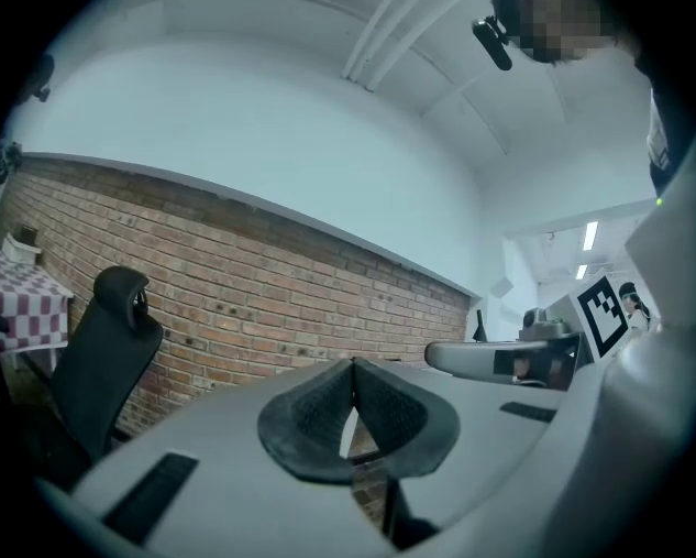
Operator: Tell me the distance from the viewpoint to point [484, 293]. In cm, please.
Robot: 133.5 cm
Operator: What's the depth to point [488, 308], in cm?
Robot: 128.7 cm
Operator: Point [223, 321] — depth, in cm?
Robot: 59.9 cm
Operator: Estimate the camera's range to point [361, 201]. In cm, please.
Robot: 77.9 cm
Operator: For this image, determine the depth of point [409, 207]. In cm, please.
Robot: 93.3 cm
Operator: For point [472, 270] and point [235, 267], how much farther from the camera is the first, in cm?
Robot: 62.2 cm
Operator: What's the distance between point [235, 267] and point [409, 207], in cm?
Robot: 99.0 cm
